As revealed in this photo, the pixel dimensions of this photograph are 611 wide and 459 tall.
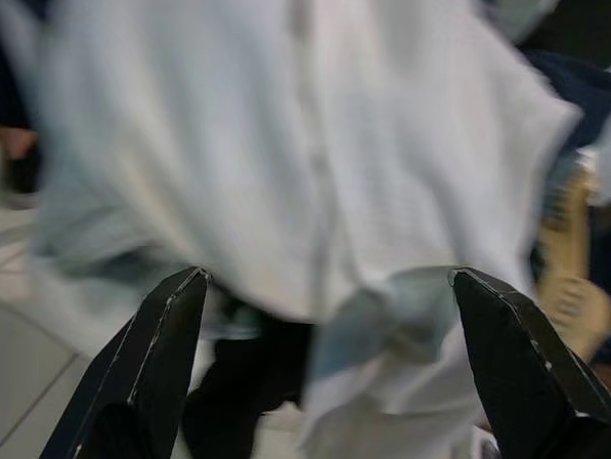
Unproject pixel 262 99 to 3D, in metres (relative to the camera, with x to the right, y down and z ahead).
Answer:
(-0.011, -0.032, 0.104)

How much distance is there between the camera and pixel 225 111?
0.104 meters

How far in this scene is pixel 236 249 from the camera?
10.9 centimetres

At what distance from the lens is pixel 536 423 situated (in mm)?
74

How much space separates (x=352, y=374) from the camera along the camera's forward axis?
134 mm

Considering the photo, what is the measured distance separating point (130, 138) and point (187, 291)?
0.140ft

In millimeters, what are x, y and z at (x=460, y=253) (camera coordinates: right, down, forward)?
(46, 7, 124)

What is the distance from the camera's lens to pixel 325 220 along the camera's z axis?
0.113 m

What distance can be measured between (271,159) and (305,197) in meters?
0.013

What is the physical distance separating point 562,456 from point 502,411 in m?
0.015

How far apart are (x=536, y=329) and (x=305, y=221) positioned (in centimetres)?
5.9

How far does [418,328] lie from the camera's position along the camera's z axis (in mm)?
124

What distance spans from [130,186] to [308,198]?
0.048 m

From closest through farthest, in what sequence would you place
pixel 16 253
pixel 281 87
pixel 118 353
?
pixel 118 353
pixel 281 87
pixel 16 253

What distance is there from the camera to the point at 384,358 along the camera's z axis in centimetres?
13.2

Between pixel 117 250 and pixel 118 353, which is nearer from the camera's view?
pixel 118 353

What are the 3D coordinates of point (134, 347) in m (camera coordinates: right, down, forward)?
(-0.031, 0.021, 0.075)

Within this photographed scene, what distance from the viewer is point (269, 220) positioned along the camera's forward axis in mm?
109

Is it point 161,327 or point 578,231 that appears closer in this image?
point 161,327

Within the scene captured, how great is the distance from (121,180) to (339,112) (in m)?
0.061

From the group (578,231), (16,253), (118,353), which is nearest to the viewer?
(118,353)

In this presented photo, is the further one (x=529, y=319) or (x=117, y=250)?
(x=117, y=250)

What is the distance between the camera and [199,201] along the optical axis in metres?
0.108
